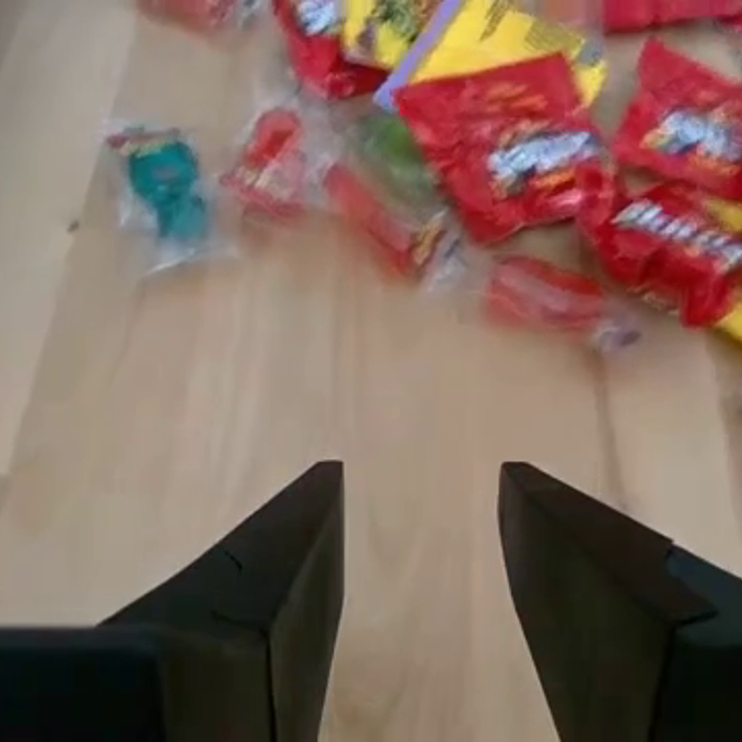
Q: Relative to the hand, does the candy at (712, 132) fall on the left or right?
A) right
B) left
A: A
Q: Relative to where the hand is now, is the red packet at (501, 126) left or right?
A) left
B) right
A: B
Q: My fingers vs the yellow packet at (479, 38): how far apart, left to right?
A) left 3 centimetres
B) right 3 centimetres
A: B
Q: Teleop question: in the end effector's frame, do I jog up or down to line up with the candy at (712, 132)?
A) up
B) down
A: A
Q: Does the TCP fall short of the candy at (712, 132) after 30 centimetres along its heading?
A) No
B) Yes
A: A
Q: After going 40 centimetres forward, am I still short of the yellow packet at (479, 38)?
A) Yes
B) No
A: B
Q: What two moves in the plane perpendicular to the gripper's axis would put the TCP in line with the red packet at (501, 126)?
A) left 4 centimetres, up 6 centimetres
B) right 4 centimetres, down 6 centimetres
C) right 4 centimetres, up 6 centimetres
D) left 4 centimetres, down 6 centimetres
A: C
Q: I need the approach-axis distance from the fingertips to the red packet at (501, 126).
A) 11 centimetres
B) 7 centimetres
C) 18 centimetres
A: C
